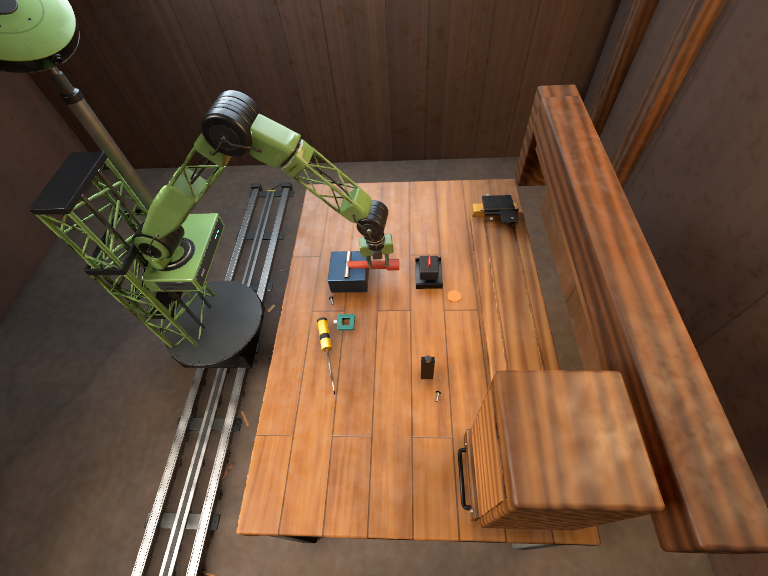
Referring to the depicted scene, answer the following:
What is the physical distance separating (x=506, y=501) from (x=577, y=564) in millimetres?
1223

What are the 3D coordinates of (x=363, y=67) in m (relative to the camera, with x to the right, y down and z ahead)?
(-0.127, -1.371, 2.481)

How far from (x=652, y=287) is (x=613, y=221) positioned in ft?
0.723

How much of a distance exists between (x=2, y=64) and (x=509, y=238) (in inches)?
64.65

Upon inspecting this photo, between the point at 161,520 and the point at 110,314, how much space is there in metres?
1.268

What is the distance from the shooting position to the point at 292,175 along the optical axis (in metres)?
1.095

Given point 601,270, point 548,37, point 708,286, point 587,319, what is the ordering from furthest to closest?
point 548,37 → point 708,286 → point 587,319 → point 601,270

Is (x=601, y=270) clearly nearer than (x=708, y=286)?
Yes

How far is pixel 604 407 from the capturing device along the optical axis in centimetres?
75.7

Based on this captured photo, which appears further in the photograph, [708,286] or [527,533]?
[708,286]

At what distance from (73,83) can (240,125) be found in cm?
254.2

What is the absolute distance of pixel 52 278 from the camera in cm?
258.1

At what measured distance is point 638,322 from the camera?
0.909 m

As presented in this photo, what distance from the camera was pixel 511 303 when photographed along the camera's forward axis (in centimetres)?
140.1

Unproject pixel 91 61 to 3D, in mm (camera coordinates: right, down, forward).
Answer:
(-1831, -1418, 2498)

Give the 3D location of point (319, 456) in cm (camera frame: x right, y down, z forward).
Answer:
(-19.0, 49.6, 117.5)

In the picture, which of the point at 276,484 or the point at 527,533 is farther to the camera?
the point at 276,484

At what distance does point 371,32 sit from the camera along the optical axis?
2.316 metres

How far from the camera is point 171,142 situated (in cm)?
297.1

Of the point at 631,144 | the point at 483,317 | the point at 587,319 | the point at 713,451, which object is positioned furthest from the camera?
the point at 631,144

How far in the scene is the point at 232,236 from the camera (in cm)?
269.8

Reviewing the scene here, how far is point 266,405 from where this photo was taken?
1.273m

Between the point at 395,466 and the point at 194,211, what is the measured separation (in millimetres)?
2450
